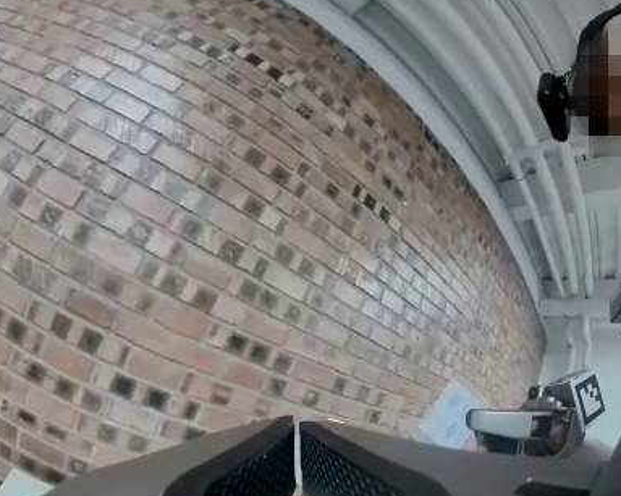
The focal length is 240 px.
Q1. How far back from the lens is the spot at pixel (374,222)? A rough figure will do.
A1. 78 cm

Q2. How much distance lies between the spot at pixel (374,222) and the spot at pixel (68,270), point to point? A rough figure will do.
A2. 81 cm

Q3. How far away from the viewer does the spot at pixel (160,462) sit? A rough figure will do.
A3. 5 cm

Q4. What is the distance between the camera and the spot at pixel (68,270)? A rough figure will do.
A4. 36 cm

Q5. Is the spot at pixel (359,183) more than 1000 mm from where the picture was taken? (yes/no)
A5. no

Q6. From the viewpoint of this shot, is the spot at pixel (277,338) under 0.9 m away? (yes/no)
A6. yes

